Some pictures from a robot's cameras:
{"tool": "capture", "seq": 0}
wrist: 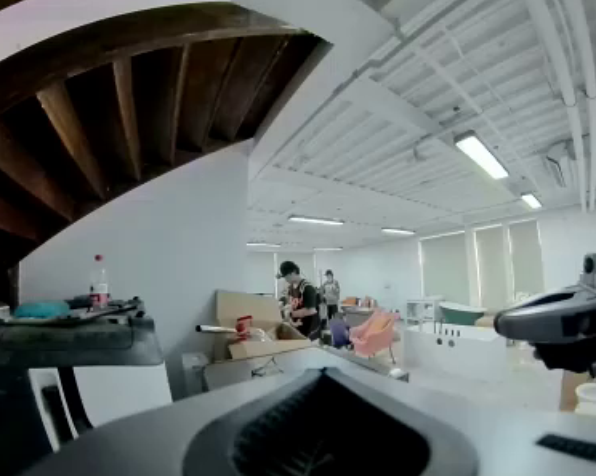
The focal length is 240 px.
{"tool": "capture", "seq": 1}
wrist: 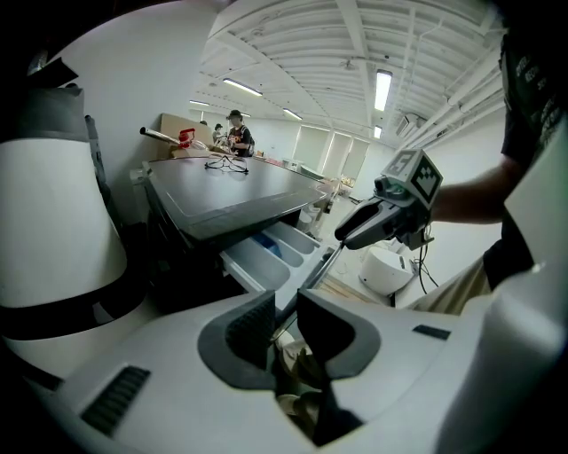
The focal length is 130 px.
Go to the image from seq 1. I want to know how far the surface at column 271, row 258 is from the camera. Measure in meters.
0.19 m
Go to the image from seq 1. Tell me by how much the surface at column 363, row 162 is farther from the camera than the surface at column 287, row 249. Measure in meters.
4.66 m
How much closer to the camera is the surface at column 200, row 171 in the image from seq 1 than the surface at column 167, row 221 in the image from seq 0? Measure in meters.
1.46 m
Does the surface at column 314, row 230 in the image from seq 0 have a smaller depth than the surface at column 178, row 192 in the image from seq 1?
no
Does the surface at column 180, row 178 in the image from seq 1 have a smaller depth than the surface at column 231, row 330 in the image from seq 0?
yes
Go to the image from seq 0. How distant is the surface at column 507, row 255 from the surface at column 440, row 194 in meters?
2.78 m
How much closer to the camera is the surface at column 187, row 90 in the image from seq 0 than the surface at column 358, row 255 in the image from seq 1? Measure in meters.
1.07 m
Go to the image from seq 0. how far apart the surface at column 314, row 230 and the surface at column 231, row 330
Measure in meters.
4.59 m
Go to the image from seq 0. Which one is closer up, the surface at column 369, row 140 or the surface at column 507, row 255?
the surface at column 369, row 140
